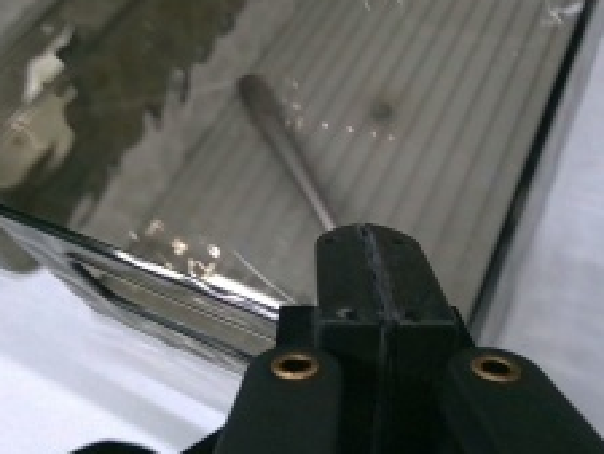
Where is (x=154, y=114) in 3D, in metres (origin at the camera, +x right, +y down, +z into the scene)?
(-0.067, -0.051, 0.266)

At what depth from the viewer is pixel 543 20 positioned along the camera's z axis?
0.878 feet

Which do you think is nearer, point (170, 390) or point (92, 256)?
point (92, 256)

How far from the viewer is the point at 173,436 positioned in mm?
190

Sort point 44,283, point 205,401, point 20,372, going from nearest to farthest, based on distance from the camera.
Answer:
point 205,401 → point 20,372 → point 44,283

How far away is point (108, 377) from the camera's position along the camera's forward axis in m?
0.207

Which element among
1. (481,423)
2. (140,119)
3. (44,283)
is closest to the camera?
(481,423)

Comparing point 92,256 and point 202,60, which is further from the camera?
point 202,60

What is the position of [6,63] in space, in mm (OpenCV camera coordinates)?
(-106, -59, 210)

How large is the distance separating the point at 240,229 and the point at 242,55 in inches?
3.88

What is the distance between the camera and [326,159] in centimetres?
24.8

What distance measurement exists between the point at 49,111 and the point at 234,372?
0.127 m

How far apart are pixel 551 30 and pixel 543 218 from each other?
0.344 ft

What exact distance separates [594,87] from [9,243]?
24.4cm

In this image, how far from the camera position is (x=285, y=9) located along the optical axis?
0.305 metres

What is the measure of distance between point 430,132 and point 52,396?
0.585ft

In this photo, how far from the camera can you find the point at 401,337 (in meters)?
0.077

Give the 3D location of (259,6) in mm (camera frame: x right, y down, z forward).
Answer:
(-22, -111, 293)

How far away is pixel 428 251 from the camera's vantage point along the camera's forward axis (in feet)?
0.696

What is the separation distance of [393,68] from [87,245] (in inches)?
6.64

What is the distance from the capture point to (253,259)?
22.8 centimetres

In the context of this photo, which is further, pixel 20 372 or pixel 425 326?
pixel 20 372

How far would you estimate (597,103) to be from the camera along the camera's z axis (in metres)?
0.230
